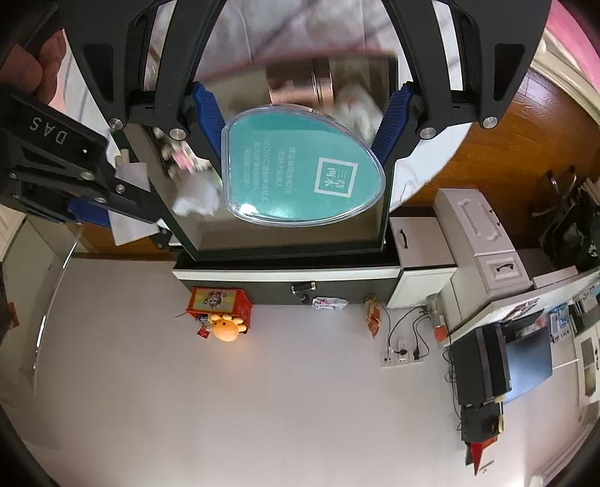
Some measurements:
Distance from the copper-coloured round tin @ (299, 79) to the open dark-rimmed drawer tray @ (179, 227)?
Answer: 252 mm.
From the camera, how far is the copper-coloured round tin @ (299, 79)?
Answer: 149 mm.
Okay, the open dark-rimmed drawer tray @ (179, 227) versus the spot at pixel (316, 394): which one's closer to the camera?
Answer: The open dark-rimmed drawer tray @ (179, 227).
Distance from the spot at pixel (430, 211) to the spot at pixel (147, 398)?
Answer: 2124 mm.
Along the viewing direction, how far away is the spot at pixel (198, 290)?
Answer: 1214 mm.
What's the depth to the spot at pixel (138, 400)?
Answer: 933 mm.
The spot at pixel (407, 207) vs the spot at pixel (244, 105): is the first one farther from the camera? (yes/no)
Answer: Yes.
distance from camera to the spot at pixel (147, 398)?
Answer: 957 mm.
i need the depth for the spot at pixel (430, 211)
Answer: 1202 mm.
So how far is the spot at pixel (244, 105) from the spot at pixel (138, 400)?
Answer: 1740 mm.
